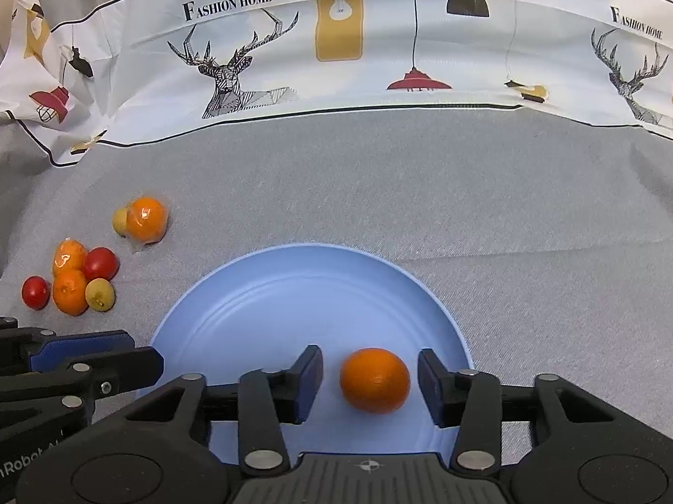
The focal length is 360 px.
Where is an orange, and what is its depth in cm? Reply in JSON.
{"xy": [375, 384], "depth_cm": 16.8}
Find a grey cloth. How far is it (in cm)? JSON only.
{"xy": [594, 258], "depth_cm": 25.9}
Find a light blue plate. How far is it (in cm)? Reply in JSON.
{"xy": [257, 309], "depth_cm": 23.2}
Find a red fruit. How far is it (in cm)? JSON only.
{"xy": [99, 264], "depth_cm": 23.7}
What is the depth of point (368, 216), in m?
0.285
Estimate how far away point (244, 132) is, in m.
0.355
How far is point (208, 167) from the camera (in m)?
0.326
